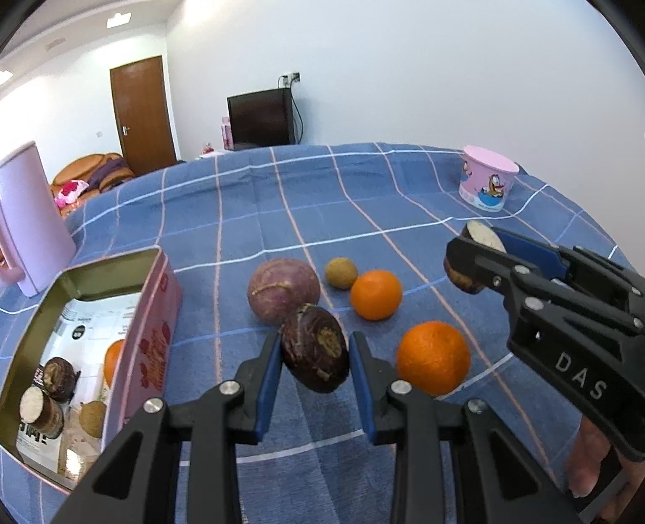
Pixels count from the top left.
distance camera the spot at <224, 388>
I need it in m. The spot at <224, 388> lies at roughly 0.072 m from the camera.
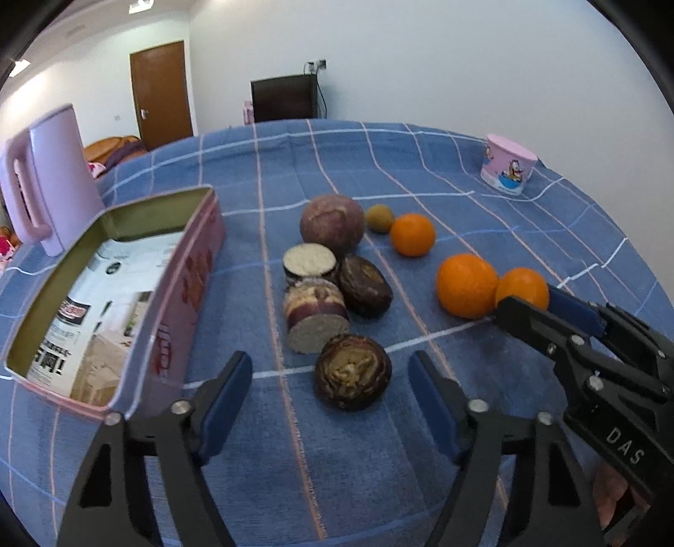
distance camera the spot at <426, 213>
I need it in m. The spot at <426, 213> lies at roughly 0.256 m from the camera.
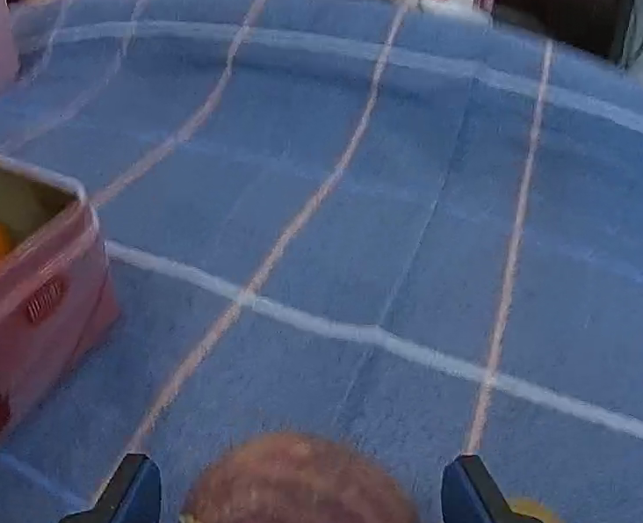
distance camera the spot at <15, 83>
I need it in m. The spot at <15, 83> lies at roughly 0.353 m from the camera.
